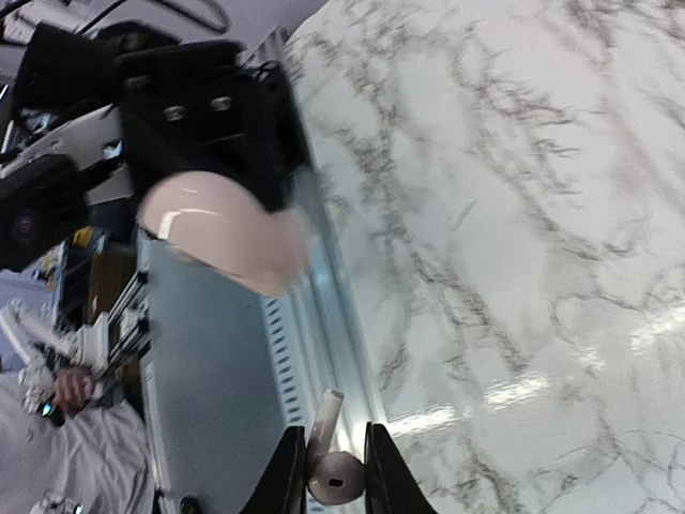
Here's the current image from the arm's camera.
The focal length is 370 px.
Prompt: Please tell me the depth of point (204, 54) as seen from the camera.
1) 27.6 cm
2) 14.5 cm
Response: 2)

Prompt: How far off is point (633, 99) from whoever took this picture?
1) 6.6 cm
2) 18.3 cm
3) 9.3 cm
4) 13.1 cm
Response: 2)

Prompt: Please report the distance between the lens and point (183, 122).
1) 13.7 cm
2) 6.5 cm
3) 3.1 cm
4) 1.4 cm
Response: 1)

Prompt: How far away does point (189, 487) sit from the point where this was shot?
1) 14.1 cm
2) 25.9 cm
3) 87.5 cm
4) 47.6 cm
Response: 4)

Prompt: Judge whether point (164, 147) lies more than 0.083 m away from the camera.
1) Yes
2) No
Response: 1)

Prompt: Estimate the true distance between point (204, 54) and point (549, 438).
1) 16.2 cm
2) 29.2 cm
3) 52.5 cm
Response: 2)

